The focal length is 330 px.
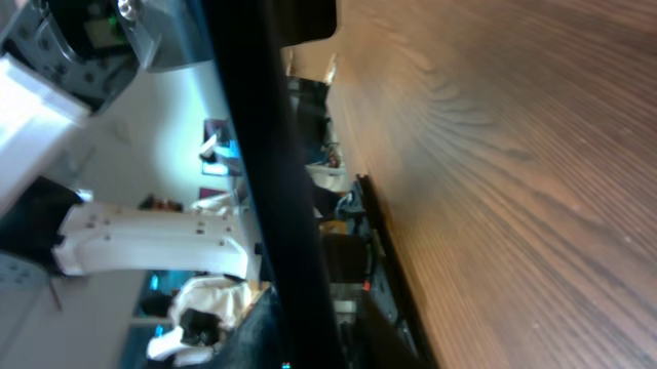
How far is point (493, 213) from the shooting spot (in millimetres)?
270

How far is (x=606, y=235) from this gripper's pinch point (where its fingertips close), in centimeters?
18.3

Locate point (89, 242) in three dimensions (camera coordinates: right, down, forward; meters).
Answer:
(-0.229, 0.058, 0.320)

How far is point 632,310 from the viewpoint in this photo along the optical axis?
6.72 inches

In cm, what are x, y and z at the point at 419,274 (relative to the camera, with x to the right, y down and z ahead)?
(10.3, 10.0, 36.6)

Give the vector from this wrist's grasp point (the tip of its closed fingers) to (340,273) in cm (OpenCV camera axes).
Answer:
(1.8, 7.7, 31.7)

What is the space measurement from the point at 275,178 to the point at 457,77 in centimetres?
33.6

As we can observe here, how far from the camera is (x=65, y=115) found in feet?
0.69

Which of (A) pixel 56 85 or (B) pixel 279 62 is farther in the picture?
(A) pixel 56 85

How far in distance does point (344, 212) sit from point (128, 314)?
4.40 metres

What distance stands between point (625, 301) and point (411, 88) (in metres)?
0.32

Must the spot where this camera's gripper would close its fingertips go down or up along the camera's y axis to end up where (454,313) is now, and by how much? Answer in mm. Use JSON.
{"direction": "down", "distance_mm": 84}

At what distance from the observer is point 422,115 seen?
39.6cm

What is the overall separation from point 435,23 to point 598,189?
0.915ft

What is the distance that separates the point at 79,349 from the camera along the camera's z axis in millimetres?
3456

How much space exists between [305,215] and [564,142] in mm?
229

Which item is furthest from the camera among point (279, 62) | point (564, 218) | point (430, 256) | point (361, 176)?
point (361, 176)

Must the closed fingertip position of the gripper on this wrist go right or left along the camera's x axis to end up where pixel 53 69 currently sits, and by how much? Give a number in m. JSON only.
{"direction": "left", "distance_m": 0.152}

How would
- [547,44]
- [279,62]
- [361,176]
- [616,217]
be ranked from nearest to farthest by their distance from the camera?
[279,62]
[616,217]
[547,44]
[361,176]

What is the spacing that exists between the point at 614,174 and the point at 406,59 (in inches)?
12.63

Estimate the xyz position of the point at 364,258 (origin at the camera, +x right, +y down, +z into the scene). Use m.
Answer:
(0.049, 0.095, 0.417)

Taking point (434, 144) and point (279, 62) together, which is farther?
point (434, 144)

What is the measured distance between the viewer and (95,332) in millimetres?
3617

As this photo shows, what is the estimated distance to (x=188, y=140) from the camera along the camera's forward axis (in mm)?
3863

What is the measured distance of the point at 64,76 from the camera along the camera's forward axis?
0.615 ft

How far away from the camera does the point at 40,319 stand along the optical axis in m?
3.26

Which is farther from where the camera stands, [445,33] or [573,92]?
[445,33]
